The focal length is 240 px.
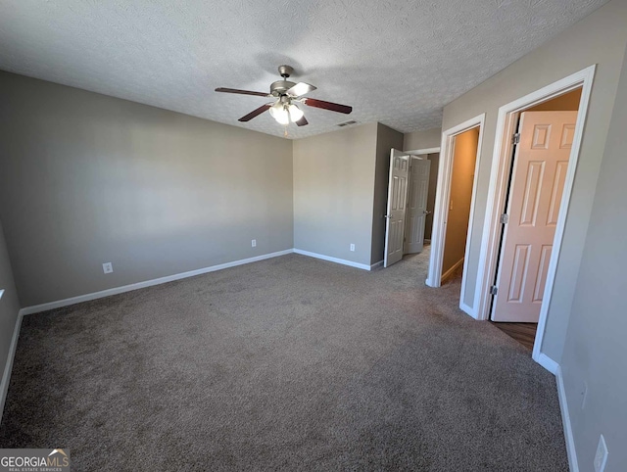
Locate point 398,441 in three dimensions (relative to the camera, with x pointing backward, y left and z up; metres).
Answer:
(-1.28, -0.46, -1.11)

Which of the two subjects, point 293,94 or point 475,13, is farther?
point 293,94

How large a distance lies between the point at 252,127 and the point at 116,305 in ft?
10.6

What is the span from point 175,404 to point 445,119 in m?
3.98

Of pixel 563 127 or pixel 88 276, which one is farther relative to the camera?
pixel 88 276

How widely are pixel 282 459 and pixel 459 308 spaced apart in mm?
2471

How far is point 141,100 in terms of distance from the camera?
2.94 metres

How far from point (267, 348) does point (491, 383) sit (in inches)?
67.4

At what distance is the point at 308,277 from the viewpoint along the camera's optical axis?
12.4 feet

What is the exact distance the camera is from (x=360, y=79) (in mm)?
2383

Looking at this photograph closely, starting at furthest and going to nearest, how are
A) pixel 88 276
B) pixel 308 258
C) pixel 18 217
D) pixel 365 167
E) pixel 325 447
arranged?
pixel 308 258, pixel 365 167, pixel 88 276, pixel 18 217, pixel 325 447

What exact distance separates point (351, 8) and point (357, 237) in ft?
10.4

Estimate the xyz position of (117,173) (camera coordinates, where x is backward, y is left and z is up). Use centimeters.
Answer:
(-294, 245, 78)

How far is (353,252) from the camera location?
14.3ft

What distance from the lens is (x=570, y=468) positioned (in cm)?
114

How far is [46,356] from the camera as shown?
6.29 ft

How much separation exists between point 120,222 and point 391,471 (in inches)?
144

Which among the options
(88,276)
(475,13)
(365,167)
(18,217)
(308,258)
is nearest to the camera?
(475,13)

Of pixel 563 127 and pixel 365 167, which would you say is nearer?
pixel 563 127

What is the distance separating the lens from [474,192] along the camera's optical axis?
254 cm

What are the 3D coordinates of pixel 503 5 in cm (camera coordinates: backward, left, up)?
(-142, -114, 139)

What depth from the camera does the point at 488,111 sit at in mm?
2338

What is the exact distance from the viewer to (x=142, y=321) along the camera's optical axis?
2469 millimetres
